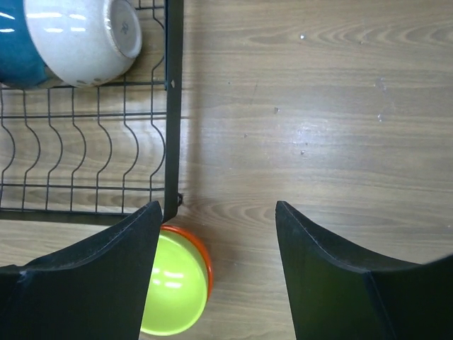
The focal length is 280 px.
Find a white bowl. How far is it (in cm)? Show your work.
Location: (87, 40)
Edges: (34, 43), (141, 43)
Size in pixels = 141 - 34 = 107 px
True size ~ 10.0 cm
Depth = focal length * true size / size in pixels = 280 * 10.0 / 107 = 26.2 cm
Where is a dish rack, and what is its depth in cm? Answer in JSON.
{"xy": [88, 154], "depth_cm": 37.0}
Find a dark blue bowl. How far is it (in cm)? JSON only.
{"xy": [24, 70], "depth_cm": 27.8}
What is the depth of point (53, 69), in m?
0.270
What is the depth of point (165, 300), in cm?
30.5
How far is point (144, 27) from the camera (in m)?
0.352
